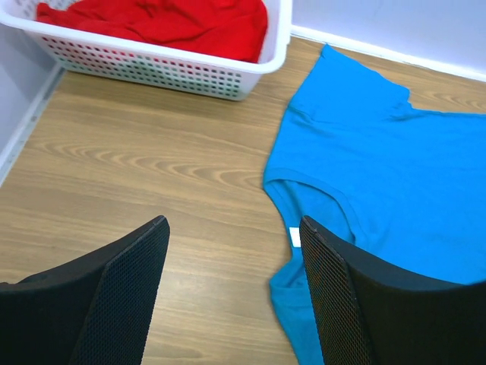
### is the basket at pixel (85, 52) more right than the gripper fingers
no

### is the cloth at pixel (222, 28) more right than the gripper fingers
no

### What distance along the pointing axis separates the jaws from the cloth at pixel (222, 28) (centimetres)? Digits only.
38.3

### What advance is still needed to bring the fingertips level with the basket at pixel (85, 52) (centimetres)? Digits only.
28.7

